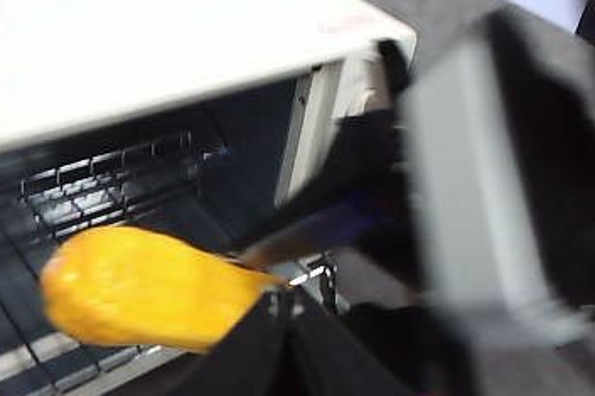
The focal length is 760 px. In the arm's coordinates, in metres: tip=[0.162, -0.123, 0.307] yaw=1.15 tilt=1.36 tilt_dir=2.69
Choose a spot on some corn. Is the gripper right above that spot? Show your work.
Corn: at (140, 287)
Spot straight below the gripper: below the image
Error right in the image ~ -0.032 m
Error up in the image ~ 0.064 m
Image right, in the arm's axes = (cos(yaw), sin(yaw)) = (cos(1.15), sin(1.15)) = (0.408, 0.913)
Image up, in the arm's axes = (-sin(yaw), cos(yaw)) = (-0.913, 0.408)
Move = error right * image right + error up * image up = -0.032 * (0.408, 0.913) + 0.064 * (-0.913, 0.408) = (-0.071, -0.003) m
New position = tip + move = (0.162, -0.123) + (-0.071, -0.003) = (0.091, -0.126) m
Length of the move = sqrt((-0.071)**2 + (-0.003)**2) = 0.071 m
Lined up (within 0.02 m)? 0.071 >= 0.02, so no
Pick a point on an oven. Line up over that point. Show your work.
Oven: at (39, 22)
Spot straight below the gripper: below the image
Error right in the image ~ -0.116 m
Error up in the image ~ 0.280 m
Image right, in the arm's axes = (cos(yaw), sin(yaw)) = (cos(1.15), sin(1.15)) = (0.408, 0.913)
Image up, in the arm's axes = (-sin(yaw), cos(yaw)) = (-0.913, 0.408)
Move = error right * image right + error up * image up = -0.116 * (0.408, 0.913) + 0.280 * (-0.913, 0.408) = (-0.303, 0.008) m
New position = tip + move = (0.162, -0.123) + (-0.303, 0.008) = (-0.141, -0.115) m
Length of the move = sqrt((-0.303)**2 + 0.008**2) = 0.303 m
Already lined up (within 0.02 m)? 0.303 >= 0.02, so no
